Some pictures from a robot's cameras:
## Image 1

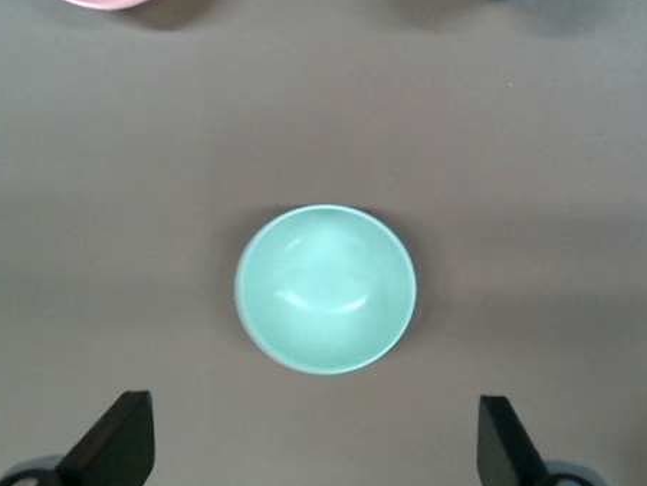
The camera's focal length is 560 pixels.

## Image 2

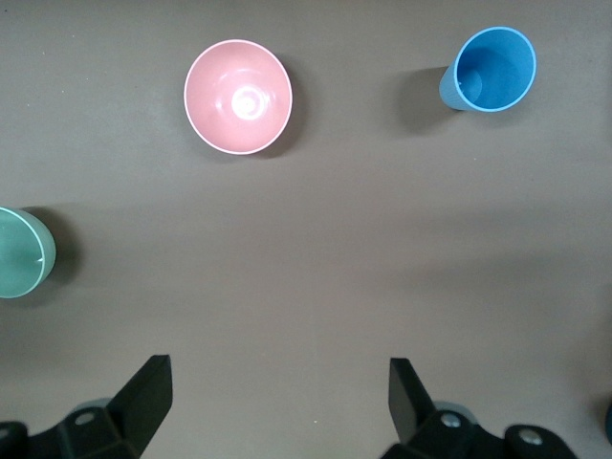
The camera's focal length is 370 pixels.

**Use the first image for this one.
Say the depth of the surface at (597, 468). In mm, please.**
Approximately 509mm.

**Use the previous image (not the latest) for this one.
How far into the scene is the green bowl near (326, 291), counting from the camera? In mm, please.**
476mm or so.

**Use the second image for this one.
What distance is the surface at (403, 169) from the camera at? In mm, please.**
Close to 507mm.

